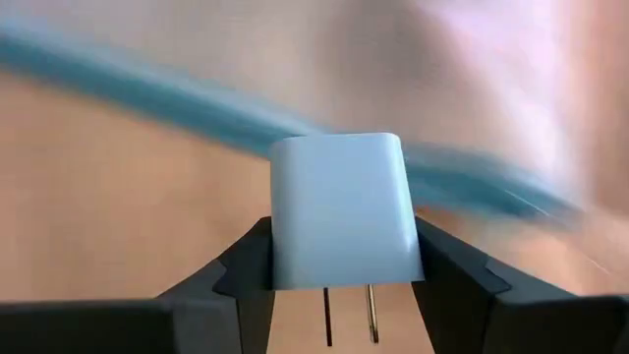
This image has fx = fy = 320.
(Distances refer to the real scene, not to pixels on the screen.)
As the crow flies, the spot at pixel (x=482, y=333) to the spot at pixel (x=599, y=56) is 23.9 cm.
The straight-line distance between the spot at pixel (x=551, y=100) and the spot at pixel (x=110, y=312) is 24.5 cm.
distance from the spot at pixel (x=594, y=172) to the spot at pixel (x=480, y=324) is roughly 18.9 cm
The distance between the lens and the spot at pixel (x=482, y=333) is 6.3 cm.
Of the two, the spot at pixel (x=551, y=100) and the spot at pixel (x=480, y=324), the farther is the spot at pixel (x=551, y=100).
In the depth comparison of the spot at pixel (x=110, y=312) and the spot at pixel (x=599, y=56), the closer one is the spot at pixel (x=110, y=312).
Seen from the camera, the spot at pixel (x=594, y=172) lies at a depth of 19.2 cm.
